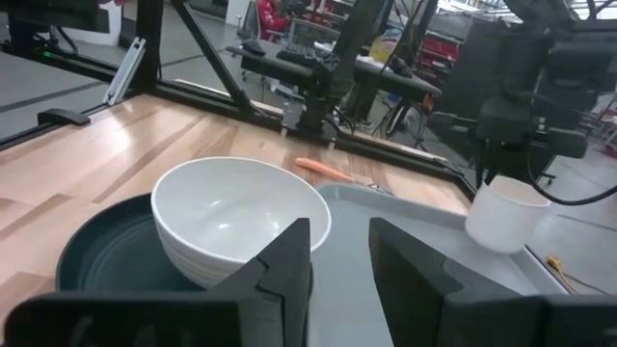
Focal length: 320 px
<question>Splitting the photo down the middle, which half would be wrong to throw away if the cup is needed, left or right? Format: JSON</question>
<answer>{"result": "right"}</answer>
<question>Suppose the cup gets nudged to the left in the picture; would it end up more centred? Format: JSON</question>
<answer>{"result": "yes"}</answer>
